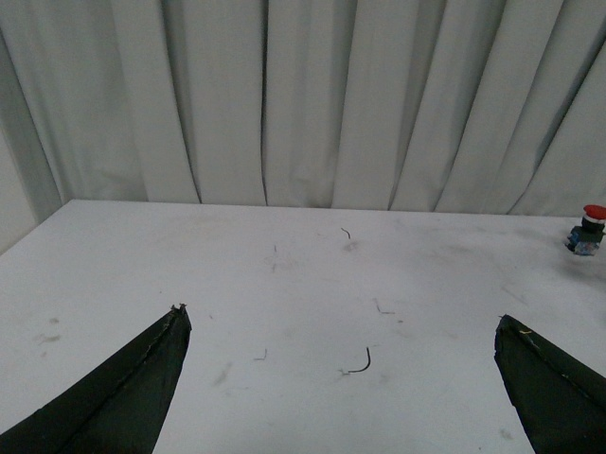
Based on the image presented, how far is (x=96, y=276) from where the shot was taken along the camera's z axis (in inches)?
20.46

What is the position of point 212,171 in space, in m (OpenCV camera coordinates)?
(-0.158, -0.105, 0.657)

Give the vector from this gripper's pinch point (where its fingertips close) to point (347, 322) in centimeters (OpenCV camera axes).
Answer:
(4.5, 8.8, 35.8)

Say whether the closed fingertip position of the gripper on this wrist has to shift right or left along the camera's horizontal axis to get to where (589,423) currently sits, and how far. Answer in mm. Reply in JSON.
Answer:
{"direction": "right", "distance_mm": 45}

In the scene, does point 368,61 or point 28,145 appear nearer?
point 368,61

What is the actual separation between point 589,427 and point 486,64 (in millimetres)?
581

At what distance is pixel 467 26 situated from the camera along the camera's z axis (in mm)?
514

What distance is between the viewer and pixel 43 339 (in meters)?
0.421

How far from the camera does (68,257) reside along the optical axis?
555mm

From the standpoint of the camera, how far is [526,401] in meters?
0.087

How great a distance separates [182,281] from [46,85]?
14.72 inches

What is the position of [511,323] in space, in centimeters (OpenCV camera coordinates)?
(5.2, 2.3, 9.4)

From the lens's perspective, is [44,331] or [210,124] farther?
[210,124]

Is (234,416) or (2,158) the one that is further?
(2,158)

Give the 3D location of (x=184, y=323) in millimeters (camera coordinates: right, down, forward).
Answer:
(-31, 24, 98)

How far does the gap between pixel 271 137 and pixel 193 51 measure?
168mm

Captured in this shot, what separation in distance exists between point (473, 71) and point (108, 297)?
60.4 cm

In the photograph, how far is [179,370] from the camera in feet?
0.312

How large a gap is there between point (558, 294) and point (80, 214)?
2.526 feet

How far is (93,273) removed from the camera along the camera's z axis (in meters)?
0.526

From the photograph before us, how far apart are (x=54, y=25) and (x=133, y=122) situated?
0.517ft

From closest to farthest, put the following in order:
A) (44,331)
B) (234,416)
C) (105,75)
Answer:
(234,416) → (44,331) → (105,75)

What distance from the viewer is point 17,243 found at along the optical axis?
581 millimetres

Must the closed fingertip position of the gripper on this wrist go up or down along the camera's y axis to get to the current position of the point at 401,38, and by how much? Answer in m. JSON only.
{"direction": "up", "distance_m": 0.288}

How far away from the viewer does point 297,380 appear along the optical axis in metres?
0.383

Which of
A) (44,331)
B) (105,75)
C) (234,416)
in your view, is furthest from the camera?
(105,75)

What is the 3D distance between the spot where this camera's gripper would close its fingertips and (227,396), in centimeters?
30.7
